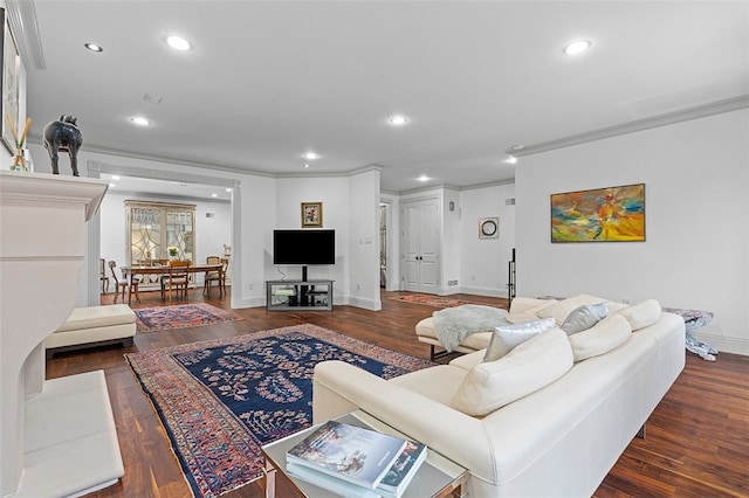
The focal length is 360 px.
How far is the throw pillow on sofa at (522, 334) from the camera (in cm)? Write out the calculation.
Edge pixels: (482, 360), (554, 319)
Physical size ≈ 36.6 cm
Size in pixels = √((554 - 482)² + (360 - 319)²) = 83 px
Depth = focal length × physical size / size in pixels = 360 × 36.6 / 83 = 158.7 cm
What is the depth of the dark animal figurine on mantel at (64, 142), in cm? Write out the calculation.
Edge pixels: (73, 116), (73, 176)
Physical size ≈ 29.1 cm
Size in pixels = 176 - 116 = 60 px
Depth = focal length × physical size / size in pixels = 360 × 29.1 / 60 = 174.6 cm
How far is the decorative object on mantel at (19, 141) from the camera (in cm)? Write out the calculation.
Edge pixels: (27, 117), (27, 171)
Physical size ≈ 23.9 cm
Size in pixels = 171 - 117 = 54 px
Depth = focal length × physical size / size in pixels = 360 × 23.9 / 54 = 159.3 cm
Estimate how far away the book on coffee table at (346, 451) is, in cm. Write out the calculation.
Edge pixels: (286, 461), (405, 440)
Physical size ≈ 32.5 cm
Size in pixels = √((405 - 286)² + (461 - 440)²) = 121 px
Depth = focal length × physical size / size in pixels = 360 × 32.5 / 121 = 96.7 cm
